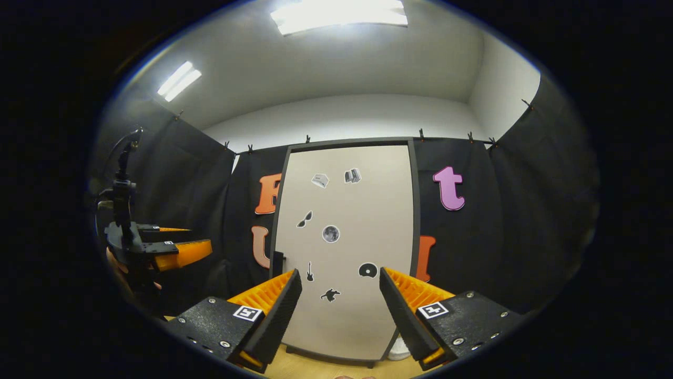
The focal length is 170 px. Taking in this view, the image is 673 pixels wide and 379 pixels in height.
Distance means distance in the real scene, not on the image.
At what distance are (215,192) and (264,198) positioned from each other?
0.48m

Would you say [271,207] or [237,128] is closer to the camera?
[271,207]

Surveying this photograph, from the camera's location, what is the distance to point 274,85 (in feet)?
4.58

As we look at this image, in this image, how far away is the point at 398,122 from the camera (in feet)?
4.59

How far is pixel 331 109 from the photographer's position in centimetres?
159.5

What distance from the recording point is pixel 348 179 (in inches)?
17.63

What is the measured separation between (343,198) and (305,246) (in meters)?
0.17

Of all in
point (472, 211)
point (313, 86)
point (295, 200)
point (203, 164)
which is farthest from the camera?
point (313, 86)

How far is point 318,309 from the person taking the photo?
345 mm

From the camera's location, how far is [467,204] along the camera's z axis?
78.1 centimetres

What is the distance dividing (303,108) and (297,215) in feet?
5.66

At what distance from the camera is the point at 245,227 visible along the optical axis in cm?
109.5

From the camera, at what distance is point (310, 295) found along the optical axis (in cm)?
36.4

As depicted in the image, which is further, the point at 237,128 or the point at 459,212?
the point at 237,128

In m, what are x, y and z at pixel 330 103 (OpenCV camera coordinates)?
(-0.082, -1.134, 1.627)

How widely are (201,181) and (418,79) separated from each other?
2291mm

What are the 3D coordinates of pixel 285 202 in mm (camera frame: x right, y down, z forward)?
(-154, 29, 473)

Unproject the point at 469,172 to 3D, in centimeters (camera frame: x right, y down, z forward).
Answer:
(82.3, -14.7, 81.7)

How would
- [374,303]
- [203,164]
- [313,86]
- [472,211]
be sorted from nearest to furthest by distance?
[374,303] < [472,211] < [203,164] < [313,86]

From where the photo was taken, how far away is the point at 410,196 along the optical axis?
1.269 ft

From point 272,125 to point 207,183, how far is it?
104.0 cm

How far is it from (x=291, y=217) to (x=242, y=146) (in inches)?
67.03

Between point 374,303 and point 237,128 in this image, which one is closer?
point 374,303
